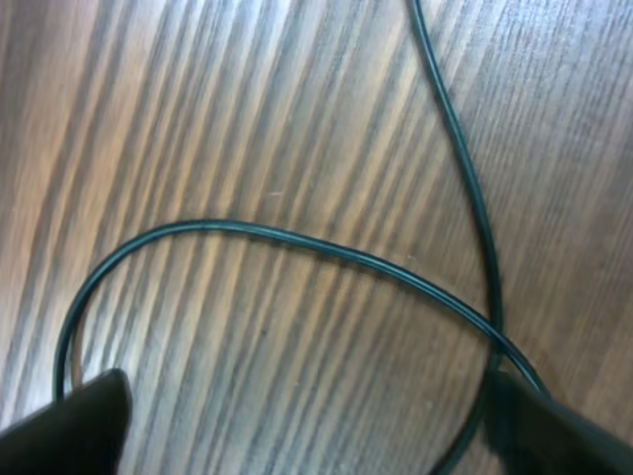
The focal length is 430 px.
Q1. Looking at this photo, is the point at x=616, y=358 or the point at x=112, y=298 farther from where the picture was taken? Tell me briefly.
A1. The more distant is the point at x=112, y=298.

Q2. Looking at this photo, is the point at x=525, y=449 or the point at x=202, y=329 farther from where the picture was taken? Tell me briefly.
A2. The more distant is the point at x=202, y=329.

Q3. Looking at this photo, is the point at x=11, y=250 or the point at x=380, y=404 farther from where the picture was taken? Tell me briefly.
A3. The more distant is the point at x=11, y=250.

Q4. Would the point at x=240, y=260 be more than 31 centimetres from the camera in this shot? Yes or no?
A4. No

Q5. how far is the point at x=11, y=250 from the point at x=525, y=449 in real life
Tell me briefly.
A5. That's roughly 16.6 centimetres.

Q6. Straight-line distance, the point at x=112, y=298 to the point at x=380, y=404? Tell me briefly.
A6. About 9.3 centimetres apart.

